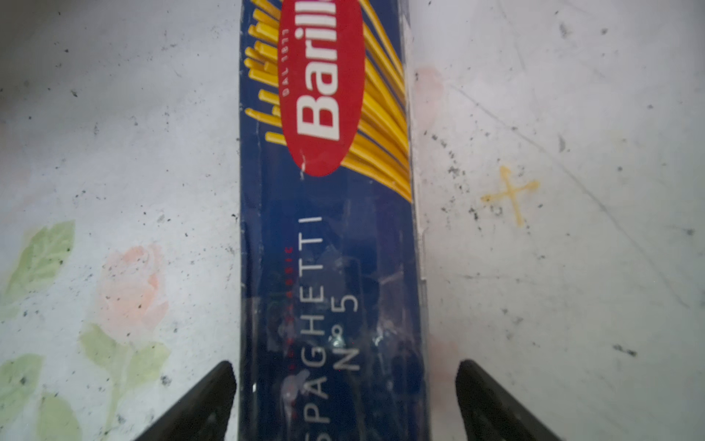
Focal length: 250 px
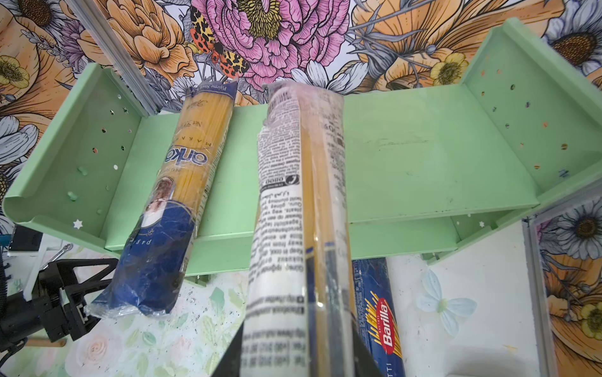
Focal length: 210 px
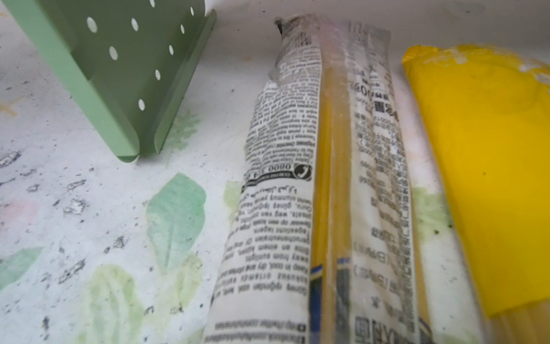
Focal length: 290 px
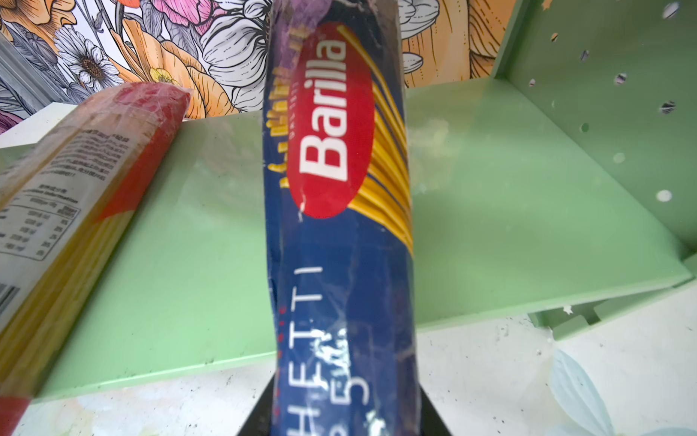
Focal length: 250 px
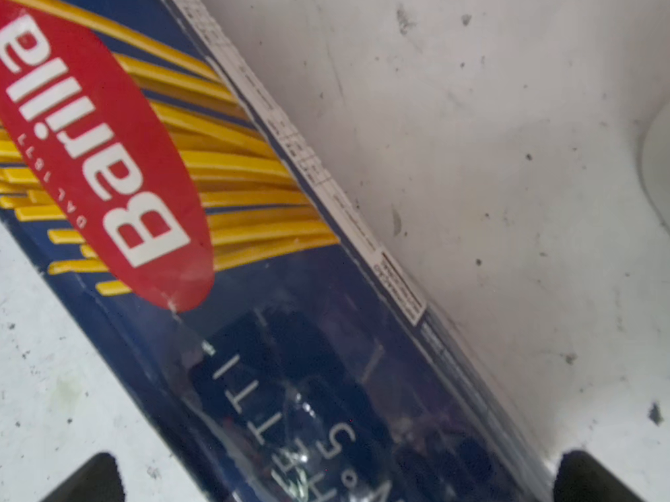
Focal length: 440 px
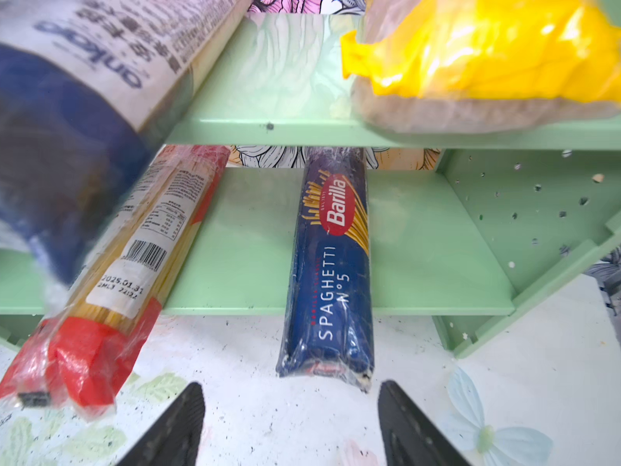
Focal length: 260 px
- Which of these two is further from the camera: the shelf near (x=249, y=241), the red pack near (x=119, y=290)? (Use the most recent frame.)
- the shelf
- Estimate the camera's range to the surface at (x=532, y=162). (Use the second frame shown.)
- 25.3 cm
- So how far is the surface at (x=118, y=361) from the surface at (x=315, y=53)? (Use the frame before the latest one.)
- 9.2 cm
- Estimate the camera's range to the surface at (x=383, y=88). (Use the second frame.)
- 46.6 cm
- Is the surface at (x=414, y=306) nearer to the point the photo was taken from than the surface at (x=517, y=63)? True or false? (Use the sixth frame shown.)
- false
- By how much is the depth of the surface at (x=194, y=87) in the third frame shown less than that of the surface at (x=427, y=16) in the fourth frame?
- 6.9 cm
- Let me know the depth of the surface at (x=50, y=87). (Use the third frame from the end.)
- 55.3 cm
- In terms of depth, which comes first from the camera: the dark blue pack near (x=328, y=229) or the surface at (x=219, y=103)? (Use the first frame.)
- the dark blue pack near (x=328, y=229)
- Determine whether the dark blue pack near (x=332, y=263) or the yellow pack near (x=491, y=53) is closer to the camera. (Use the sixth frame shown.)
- the yellow pack
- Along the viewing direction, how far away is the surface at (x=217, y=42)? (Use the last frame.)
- 14.5 cm
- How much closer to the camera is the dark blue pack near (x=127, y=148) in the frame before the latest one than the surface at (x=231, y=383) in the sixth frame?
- 19.4 cm
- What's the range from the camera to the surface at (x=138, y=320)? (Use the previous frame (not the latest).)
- 9.5 cm
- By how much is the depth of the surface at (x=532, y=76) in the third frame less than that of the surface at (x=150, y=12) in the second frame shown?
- 37.8 cm
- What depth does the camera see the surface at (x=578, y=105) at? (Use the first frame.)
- 11.6 cm
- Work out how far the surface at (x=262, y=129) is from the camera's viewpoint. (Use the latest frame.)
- 11.1 cm
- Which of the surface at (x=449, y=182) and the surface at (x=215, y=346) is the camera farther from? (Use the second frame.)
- the surface at (x=215, y=346)
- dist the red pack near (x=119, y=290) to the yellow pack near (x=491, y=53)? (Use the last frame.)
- 22.5 cm
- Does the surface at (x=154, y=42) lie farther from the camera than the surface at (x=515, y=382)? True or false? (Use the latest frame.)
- false
